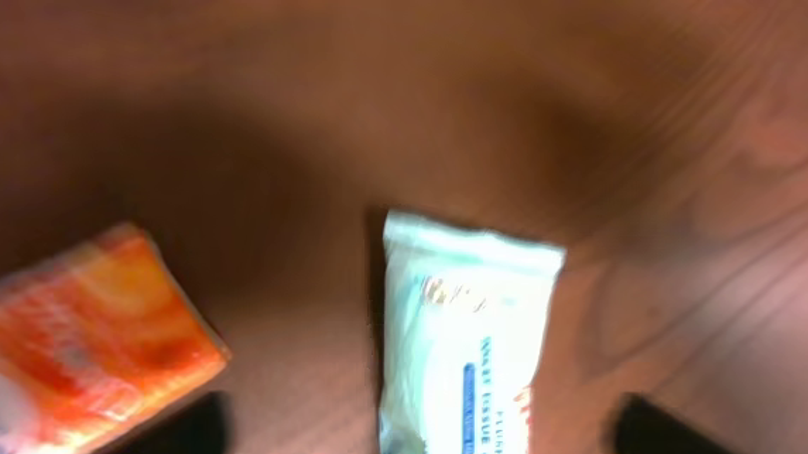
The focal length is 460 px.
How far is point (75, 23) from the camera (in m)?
0.171
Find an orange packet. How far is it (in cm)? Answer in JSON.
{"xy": [78, 359], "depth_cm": 13.6}
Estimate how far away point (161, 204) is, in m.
0.172
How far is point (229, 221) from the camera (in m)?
0.180
